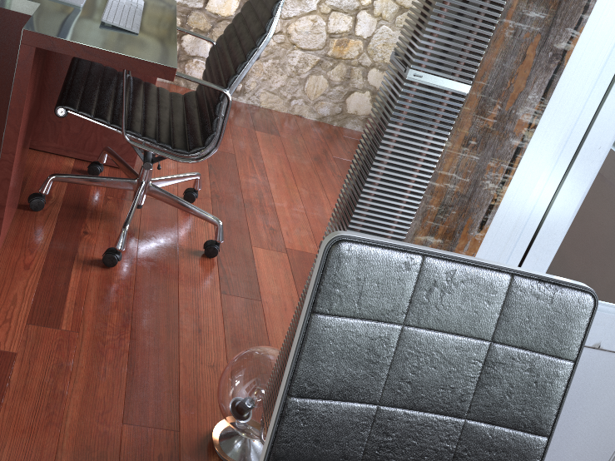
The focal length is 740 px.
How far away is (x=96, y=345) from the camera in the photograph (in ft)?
6.71

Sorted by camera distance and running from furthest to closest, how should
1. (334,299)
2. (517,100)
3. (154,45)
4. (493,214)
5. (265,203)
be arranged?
(265,203), (154,45), (493,214), (517,100), (334,299)

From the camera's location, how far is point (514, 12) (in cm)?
119

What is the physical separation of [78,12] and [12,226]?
2.44ft

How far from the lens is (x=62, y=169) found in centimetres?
286

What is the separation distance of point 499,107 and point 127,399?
1.20 m

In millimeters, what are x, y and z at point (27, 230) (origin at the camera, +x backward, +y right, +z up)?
(-2412, -927, -2)

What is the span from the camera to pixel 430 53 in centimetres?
120

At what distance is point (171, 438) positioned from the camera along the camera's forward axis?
6.07 ft

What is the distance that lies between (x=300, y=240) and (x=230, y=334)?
2.56 feet

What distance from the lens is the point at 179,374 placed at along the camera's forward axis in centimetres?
206

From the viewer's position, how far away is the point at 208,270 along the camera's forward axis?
2.57 m

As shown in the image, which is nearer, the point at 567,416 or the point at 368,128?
the point at 368,128

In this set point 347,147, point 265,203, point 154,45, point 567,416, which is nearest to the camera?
point 567,416

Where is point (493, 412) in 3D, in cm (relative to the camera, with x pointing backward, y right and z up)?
(-112, 27, -26)

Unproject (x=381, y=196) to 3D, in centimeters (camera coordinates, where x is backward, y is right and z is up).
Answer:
(-131, 13, 6)

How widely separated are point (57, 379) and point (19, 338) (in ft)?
0.59

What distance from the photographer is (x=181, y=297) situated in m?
2.38

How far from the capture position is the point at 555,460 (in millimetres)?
1766

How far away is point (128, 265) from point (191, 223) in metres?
0.44

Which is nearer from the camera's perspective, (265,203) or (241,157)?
(265,203)

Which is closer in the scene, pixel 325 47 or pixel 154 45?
pixel 154 45

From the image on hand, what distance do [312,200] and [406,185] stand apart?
6.81 ft
